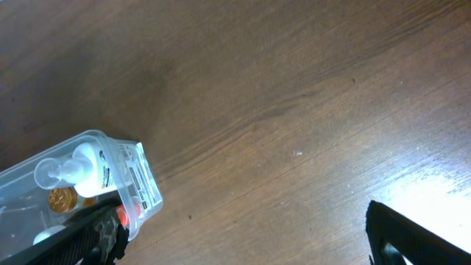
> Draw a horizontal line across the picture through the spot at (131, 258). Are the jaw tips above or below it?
above
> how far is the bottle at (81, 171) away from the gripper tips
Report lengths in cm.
around 23 cm
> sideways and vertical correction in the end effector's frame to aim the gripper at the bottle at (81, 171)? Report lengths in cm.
16 cm to the left and 7 cm down
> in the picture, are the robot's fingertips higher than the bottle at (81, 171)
no
